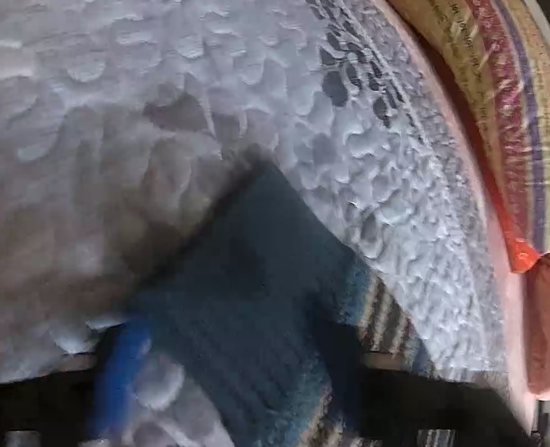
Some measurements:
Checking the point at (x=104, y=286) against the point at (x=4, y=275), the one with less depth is the point at (x=4, y=275).
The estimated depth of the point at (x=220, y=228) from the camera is 5 in.
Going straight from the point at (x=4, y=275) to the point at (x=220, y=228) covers 3 in.
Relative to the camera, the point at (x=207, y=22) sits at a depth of 7 in.
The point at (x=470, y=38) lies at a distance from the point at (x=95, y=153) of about 21 in.
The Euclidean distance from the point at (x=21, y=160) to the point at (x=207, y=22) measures 5 in.
